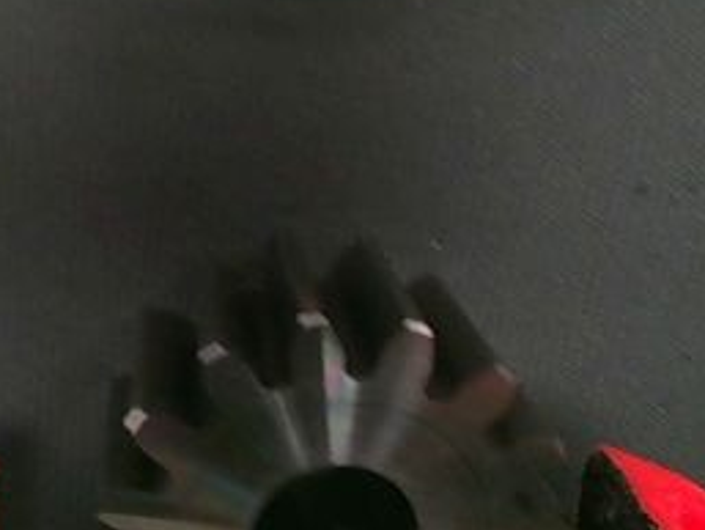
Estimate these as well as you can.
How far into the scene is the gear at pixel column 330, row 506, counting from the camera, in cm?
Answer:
9.7 centimetres.
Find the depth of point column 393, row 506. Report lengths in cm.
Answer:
9.5 centimetres.
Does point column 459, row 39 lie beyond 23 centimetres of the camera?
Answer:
No.
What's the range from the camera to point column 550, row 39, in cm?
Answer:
10.9 centimetres.
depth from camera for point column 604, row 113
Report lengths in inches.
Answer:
4.4 inches.
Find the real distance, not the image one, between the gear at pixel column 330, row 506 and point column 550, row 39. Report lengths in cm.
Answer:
5.1 centimetres.
